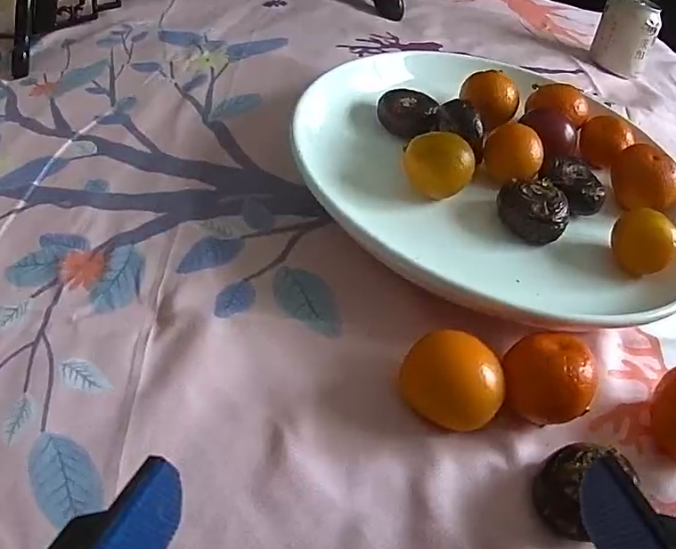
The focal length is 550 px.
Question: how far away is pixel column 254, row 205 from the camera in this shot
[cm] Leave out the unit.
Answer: 28.5

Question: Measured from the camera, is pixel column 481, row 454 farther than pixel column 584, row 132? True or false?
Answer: False

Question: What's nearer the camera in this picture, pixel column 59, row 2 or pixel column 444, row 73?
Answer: pixel column 444, row 73

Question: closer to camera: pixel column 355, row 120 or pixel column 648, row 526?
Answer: pixel column 648, row 526

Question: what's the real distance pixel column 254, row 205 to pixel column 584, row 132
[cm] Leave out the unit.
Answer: 22.4

